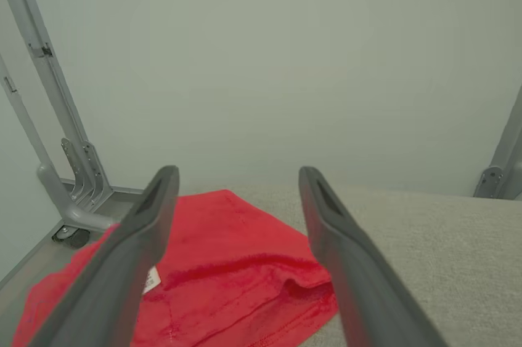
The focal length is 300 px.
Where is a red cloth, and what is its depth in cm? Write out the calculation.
Pixel: (241, 301)
Endpoints: (160, 284), (307, 337)
Apparent size = sqrt((307 - 160)^2 + (337 - 284)^2) = 156 px
Physical size: about 12.4 cm
Distance from the camera = focal length * physical size / apparent size = 300 * 12.4 / 156 = 23.8 cm
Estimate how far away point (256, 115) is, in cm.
66.8
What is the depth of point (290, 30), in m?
0.556
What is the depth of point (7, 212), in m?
0.663
